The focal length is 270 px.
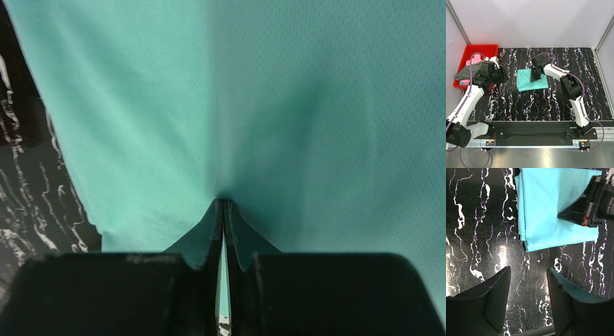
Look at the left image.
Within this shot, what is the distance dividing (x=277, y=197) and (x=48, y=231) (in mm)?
264

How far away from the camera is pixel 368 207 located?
0.120 meters

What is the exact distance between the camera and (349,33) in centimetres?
9.3

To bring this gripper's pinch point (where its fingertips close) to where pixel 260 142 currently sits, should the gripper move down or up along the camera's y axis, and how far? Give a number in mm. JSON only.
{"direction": "up", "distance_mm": 32}

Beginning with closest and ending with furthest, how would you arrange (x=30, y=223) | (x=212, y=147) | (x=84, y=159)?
1. (x=212, y=147)
2. (x=84, y=159)
3. (x=30, y=223)

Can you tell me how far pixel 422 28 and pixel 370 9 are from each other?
1.7 cm

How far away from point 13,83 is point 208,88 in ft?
0.539

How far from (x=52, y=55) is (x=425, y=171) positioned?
0.183 m

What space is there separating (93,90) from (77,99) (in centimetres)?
1.5

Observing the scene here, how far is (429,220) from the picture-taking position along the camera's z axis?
113 mm

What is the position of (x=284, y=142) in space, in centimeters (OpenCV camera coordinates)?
(2.6, -1.2, 12.1)

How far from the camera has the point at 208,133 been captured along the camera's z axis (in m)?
0.130

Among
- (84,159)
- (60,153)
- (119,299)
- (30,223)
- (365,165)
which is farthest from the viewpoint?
(30,223)

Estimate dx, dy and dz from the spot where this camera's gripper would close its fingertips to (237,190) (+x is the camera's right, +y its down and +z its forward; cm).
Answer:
(0.8, -0.9, -0.9)

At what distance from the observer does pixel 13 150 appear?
0.237 meters

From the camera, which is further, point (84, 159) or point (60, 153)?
point (60, 153)

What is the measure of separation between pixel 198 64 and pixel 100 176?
10.1cm

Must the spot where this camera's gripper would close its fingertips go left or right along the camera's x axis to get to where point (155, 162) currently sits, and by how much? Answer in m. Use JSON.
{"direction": "left", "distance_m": 0.037}

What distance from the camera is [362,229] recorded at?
0.415 ft

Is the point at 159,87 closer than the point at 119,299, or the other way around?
the point at 119,299

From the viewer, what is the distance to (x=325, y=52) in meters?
0.099

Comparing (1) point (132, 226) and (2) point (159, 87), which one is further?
(1) point (132, 226)

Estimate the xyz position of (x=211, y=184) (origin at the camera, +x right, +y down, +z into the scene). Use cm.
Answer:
(-0.8, 0.7, 14.4)

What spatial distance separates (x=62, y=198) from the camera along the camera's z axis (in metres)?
0.241

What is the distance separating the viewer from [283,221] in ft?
0.461

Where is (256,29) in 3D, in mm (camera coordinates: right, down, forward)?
(11, -53, 103)

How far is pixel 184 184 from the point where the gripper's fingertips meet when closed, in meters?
0.024
